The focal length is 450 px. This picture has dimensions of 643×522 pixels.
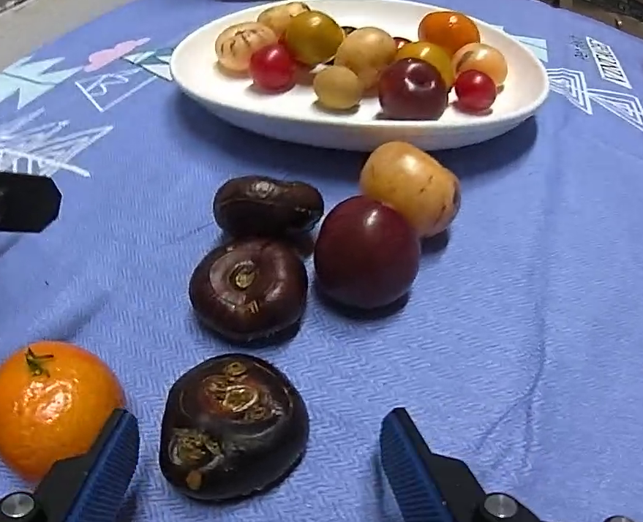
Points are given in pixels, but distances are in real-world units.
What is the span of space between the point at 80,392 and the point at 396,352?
10.5 centimetres

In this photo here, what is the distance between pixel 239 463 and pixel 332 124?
15.0 centimetres

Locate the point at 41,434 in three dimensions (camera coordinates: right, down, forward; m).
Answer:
(-0.074, 0.046, 0.097)

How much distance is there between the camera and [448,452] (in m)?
0.13

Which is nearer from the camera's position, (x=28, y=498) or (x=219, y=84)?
(x=28, y=498)

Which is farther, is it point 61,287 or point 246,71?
point 246,71

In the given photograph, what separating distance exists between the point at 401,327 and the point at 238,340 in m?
0.06

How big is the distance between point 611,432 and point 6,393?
0.655 ft

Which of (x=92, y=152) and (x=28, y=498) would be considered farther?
(x=92, y=152)

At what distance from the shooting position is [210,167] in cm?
23.6

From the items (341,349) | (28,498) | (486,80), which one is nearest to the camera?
(28,498)

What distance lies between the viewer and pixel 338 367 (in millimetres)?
152

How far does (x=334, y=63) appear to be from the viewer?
0.883 feet

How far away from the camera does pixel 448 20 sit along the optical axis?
29.1cm

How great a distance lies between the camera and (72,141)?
0.27 m

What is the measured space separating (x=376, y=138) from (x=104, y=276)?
0.14 m

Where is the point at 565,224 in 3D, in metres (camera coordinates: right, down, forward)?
(0.126, -0.021, 0.207)

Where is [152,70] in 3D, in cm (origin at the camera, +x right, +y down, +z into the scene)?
(-14.2, -17.2, 35.1)

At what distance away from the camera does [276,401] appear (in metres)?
0.12

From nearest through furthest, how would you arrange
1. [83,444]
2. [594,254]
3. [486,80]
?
[83,444] < [594,254] < [486,80]

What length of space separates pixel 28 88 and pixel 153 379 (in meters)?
0.39

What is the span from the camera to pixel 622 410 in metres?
0.14

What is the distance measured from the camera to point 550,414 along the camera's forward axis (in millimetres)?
137
